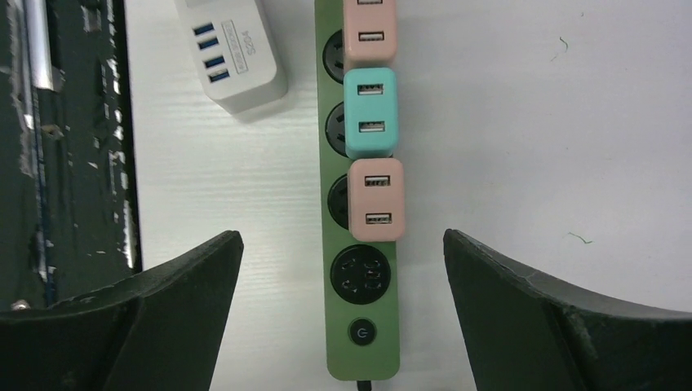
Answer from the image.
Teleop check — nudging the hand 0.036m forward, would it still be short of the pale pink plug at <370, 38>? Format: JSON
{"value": true}
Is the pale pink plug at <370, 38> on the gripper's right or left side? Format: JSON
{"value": "right"}
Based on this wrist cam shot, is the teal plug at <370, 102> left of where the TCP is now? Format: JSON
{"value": false}
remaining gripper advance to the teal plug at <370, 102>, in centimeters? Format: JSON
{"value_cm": 6.0}
